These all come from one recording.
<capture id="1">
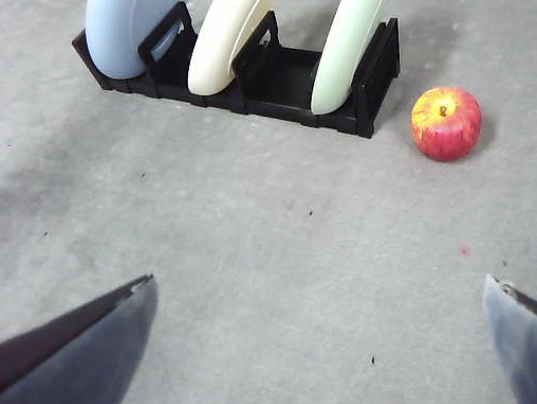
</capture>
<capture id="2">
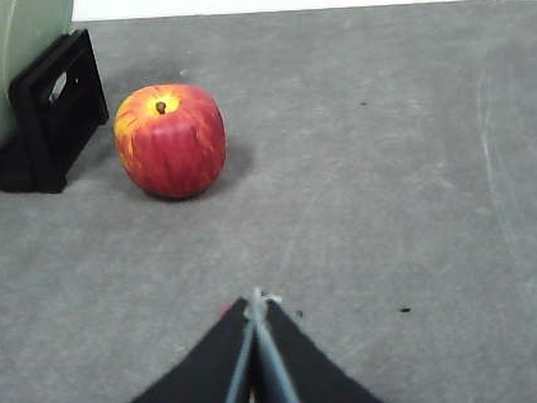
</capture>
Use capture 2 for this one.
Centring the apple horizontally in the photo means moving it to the right.
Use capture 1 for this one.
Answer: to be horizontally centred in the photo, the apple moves left.
